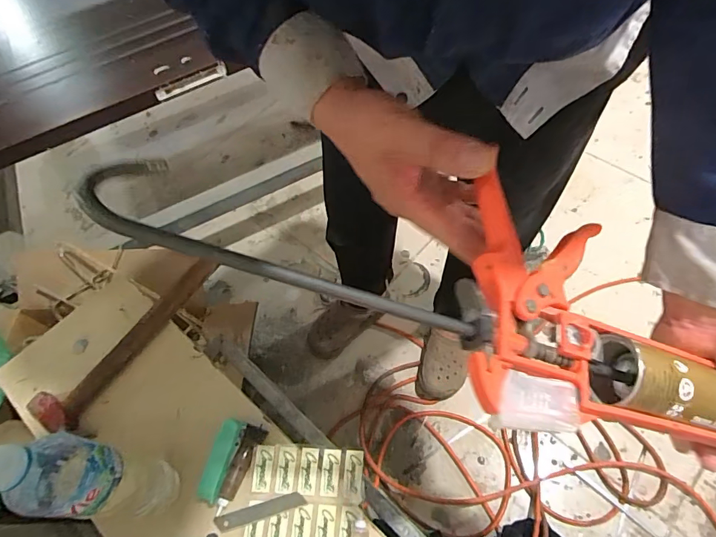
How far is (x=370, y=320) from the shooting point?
3.585 ft

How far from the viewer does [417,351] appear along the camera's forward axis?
1085 mm

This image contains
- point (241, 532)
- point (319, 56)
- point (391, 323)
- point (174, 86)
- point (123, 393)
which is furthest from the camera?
point (391, 323)

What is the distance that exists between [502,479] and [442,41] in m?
0.899

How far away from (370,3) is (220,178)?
128.7 cm

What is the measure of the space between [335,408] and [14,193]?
1.051 metres

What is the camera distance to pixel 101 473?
1.257ft

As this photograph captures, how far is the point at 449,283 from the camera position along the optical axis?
978mm

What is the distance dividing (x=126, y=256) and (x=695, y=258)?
94.2 centimetres

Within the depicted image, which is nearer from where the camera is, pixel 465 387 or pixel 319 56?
pixel 319 56

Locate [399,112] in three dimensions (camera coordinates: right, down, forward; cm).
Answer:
(2.7, -9.8, 27.8)

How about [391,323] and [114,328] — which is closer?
[114,328]

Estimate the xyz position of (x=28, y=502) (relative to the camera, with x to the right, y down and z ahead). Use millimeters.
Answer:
(-277, 198, 374)

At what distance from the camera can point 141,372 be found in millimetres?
597

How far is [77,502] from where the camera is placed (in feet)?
1.202

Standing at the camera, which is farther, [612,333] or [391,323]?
[391,323]

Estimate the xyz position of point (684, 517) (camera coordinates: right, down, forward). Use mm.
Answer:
(658, 502, 827)

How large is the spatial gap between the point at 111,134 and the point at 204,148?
0.378m

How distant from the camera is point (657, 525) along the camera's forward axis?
0.828 meters

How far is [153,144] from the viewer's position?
154.4 cm

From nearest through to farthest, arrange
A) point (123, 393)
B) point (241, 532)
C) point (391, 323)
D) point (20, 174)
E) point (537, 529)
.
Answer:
point (241, 532), point (123, 393), point (537, 529), point (391, 323), point (20, 174)

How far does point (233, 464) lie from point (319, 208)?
0.956 m

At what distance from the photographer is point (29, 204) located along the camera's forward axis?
1273 mm
